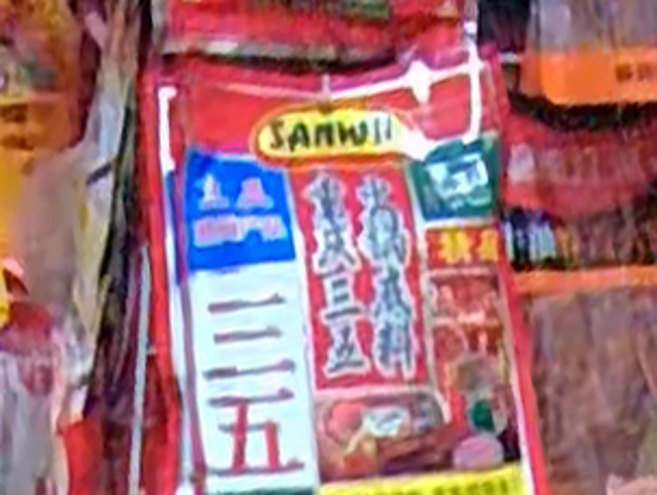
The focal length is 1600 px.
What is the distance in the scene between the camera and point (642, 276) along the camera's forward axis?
84.7cm

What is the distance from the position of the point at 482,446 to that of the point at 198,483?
0.14 metres

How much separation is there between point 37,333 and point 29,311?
0.02m

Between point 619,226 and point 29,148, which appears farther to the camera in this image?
point 29,148

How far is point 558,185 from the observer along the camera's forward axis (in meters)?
0.82

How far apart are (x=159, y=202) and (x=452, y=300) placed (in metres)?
0.15

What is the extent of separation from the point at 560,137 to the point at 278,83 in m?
0.15

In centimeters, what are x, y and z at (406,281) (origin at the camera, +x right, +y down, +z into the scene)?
(3.7, 1.6, 75.6)

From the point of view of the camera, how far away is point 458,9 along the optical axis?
81.0cm

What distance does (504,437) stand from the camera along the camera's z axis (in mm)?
776

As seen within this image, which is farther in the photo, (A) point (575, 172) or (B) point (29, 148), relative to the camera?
(B) point (29, 148)

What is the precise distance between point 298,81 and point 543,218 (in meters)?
0.14

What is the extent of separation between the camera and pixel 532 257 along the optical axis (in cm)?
81.7

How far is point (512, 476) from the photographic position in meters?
0.77

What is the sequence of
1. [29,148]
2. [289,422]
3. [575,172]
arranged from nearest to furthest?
[289,422] < [575,172] < [29,148]

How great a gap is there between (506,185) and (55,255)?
0.33m

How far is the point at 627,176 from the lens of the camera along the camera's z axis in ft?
2.80

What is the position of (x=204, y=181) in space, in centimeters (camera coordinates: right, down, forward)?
(-5.8, -3.1, 74.6)

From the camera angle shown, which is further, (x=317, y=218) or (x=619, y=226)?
(x=619, y=226)

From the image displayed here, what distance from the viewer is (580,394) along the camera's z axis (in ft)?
2.68

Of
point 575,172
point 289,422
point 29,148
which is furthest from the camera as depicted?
point 29,148

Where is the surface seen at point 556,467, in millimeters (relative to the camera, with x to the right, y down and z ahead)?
(115, 111, 803)

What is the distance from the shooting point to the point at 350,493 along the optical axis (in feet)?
2.44
